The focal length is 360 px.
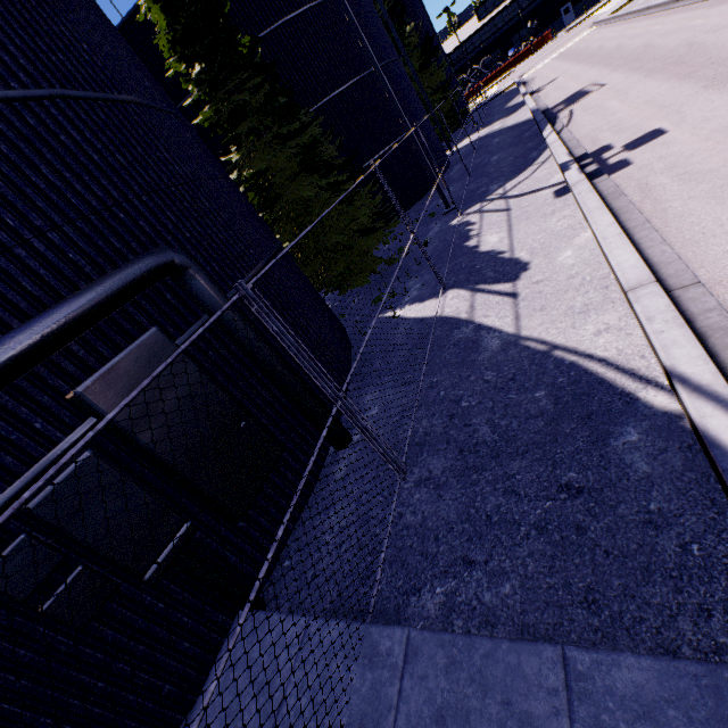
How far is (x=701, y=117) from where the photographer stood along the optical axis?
7.84m

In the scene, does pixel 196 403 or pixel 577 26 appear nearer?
pixel 196 403

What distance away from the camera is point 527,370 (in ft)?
17.9

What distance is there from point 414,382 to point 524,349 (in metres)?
1.87

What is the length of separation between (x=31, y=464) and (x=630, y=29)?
1317 inches

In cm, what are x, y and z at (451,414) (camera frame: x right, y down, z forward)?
(127, 74, 530)

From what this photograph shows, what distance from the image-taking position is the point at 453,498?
415cm

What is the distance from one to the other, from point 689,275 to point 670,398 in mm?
1883

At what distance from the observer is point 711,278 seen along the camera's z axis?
449cm

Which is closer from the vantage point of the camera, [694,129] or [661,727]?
[661,727]

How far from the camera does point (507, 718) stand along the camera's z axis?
242 cm

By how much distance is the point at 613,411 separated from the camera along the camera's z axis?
415 cm

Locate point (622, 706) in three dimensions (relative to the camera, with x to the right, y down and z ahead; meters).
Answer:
(1.54, 2.04, 2.17)

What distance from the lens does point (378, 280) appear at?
41.0 ft

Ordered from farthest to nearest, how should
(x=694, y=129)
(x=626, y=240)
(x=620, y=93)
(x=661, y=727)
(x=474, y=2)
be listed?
1. (x=474, y=2)
2. (x=620, y=93)
3. (x=694, y=129)
4. (x=626, y=240)
5. (x=661, y=727)

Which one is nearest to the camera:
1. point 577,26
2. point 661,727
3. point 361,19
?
point 661,727

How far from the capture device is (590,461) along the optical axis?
380cm

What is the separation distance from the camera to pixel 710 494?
10.1 ft

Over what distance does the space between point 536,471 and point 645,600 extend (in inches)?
52.5

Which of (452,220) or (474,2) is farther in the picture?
(474,2)

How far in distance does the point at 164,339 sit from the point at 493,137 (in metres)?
23.5

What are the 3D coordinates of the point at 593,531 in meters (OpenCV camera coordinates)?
(2.06, 1.51, 3.27)

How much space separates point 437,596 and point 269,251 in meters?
6.76
